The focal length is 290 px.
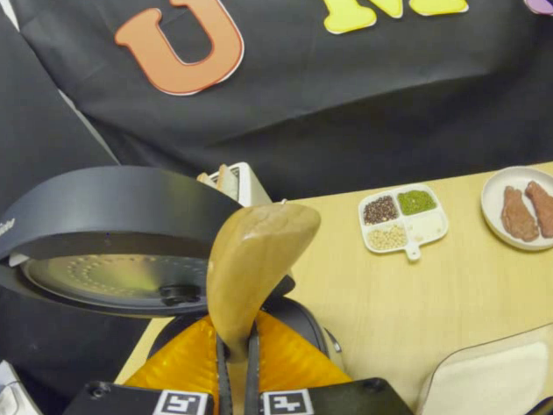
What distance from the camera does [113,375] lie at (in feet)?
2.86

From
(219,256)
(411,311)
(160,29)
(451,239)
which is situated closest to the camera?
(219,256)

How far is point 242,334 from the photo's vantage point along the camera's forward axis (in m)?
0.11

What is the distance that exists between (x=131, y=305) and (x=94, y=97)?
0.78 metres

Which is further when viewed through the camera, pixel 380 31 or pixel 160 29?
pixel 160 29

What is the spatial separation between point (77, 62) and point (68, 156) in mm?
342

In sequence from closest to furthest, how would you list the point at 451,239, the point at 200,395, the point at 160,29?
the point at 200,395
the point at 451,239
the point at 160,29

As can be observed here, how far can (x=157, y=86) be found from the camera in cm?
66.6

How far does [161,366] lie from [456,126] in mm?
782

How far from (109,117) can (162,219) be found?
0.81 meters

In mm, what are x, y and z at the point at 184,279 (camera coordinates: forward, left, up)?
(238, 81, -74)

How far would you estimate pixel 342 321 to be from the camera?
0.42 meters

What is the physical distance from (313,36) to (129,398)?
0.71 meters

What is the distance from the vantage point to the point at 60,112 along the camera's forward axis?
613 millimetres

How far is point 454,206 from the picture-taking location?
0.50 m

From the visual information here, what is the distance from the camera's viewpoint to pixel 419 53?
503 millimetres

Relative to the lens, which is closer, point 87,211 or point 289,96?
point 87,211

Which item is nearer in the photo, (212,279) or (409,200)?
(212,279)

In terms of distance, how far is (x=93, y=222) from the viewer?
0.335 ft

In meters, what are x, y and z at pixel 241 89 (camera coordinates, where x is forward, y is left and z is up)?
(0.643, 0.078, 0.332)

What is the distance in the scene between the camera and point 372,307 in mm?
424

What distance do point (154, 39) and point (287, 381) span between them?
0.81 metres

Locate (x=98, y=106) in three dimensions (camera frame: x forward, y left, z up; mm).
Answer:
(699, 538, 359)
